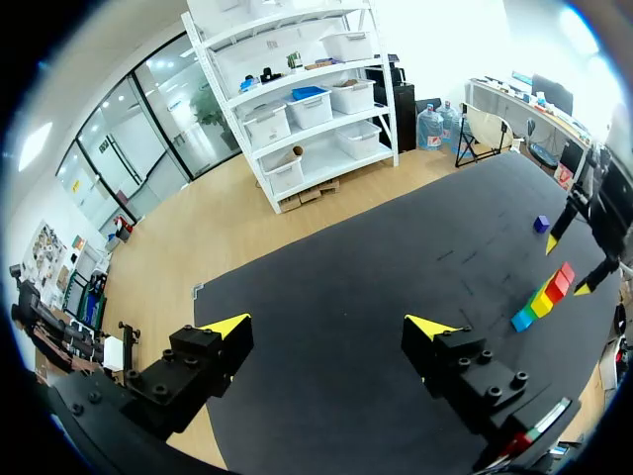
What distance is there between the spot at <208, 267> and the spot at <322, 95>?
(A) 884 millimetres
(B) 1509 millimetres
B
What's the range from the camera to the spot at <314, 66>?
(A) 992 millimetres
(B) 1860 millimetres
A
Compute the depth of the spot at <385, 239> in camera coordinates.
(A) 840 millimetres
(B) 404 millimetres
B
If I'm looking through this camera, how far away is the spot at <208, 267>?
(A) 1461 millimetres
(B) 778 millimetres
A
